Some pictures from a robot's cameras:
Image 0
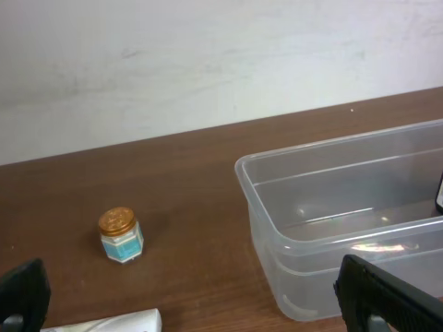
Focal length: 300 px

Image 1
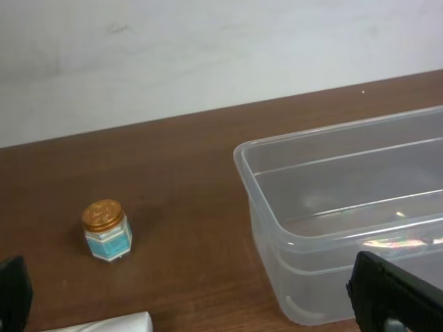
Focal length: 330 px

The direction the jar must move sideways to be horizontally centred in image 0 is right.
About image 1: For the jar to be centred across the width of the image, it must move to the right.
